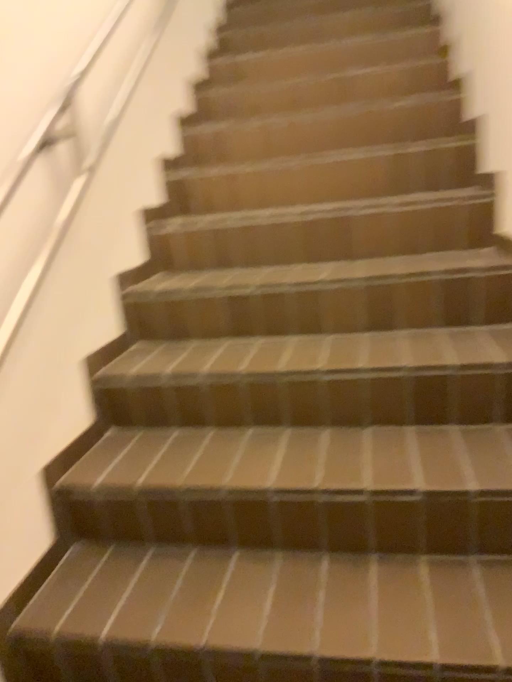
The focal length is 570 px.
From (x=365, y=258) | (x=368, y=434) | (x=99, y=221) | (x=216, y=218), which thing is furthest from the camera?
(x=216, y=218)

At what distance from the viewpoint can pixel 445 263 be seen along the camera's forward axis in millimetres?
1700

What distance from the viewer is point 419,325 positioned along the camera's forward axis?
1.68m

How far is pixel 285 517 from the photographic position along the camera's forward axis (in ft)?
4.26

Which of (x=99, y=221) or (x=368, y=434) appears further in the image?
(x=99, y=221)

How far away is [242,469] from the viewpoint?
54.1 inches

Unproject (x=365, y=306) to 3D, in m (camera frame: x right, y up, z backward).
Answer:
(0.33, 0.08, -1.70)

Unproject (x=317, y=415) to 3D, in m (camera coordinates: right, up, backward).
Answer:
(0.17, -0.22, -1.52)

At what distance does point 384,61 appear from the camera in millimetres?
2625

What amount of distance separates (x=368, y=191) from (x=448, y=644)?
1488mm

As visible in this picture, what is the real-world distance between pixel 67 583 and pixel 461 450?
0.95 m

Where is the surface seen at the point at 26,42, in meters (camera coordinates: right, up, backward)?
(-0.54, 0.69, -1.35)

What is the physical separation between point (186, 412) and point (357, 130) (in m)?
1.34

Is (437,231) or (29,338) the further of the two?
(437,231)

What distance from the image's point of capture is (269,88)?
2.69 metres

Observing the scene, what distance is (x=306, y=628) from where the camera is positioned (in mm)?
1088

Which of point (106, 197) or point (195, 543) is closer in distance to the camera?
point (195, 543)

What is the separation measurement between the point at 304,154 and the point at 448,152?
53 centimetres

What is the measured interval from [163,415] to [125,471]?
222 mm

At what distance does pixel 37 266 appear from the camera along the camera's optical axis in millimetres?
1308

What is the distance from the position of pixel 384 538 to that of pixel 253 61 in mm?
2451

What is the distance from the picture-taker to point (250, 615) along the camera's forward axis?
114cm

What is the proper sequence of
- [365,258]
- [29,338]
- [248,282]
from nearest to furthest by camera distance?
[29,338]
[248,282]
[365,258]
